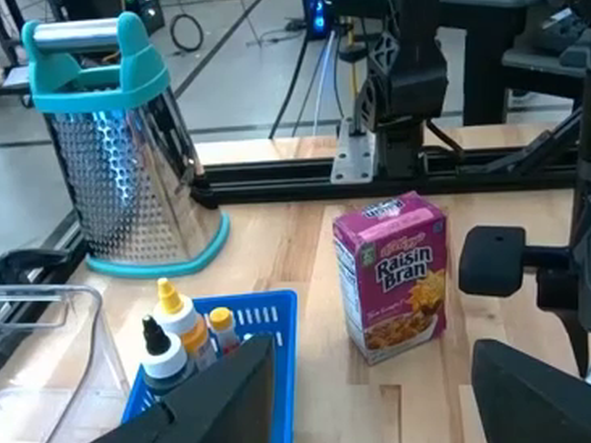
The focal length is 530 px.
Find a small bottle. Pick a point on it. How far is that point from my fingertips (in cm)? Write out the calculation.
Where the fingertips would meet: at (376, 358), depth ≈ 11.0 cm
Small bottle: at (170, 369), depth ≈ 32.6 cm
Ahead = object depth - fingertip depth = 32.6 - 11.0 = 21.6 cm
Right of the fingertips ≈ -10.8 cm
Down from the fingertips ≈ 4.5 cm
Straight-line distance = sqrt(ahead^2 + right^2 + down^2) = sqrt(21.6^2 + (-10.8)^2 + 4.5^2) = 24.6 cm
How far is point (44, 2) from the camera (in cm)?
359.1
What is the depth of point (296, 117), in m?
2.840
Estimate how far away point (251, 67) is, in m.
3.496
